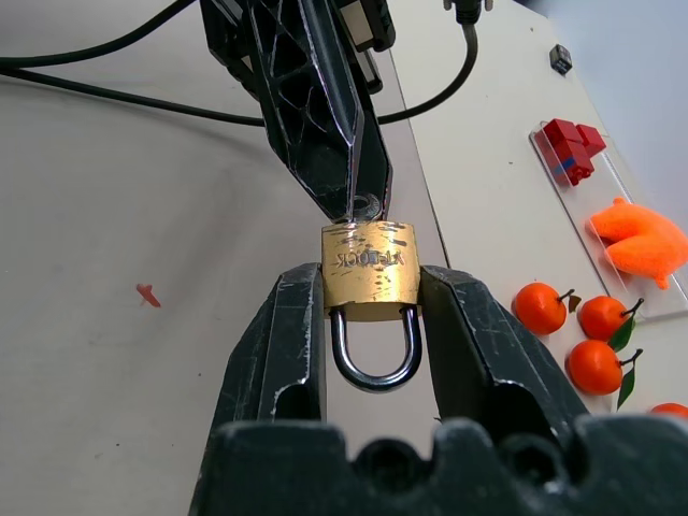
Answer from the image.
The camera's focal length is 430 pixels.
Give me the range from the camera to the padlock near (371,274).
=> about 101 millimeters
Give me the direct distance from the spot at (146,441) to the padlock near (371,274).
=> about 152 millimeters
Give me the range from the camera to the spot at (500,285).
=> about 367 millimeters
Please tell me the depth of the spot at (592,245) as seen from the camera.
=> about 464 millimeters
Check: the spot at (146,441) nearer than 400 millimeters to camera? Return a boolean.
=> true
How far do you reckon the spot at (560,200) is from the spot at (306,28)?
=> about 462 millimeters
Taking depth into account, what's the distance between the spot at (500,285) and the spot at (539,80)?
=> about 450 millimeters
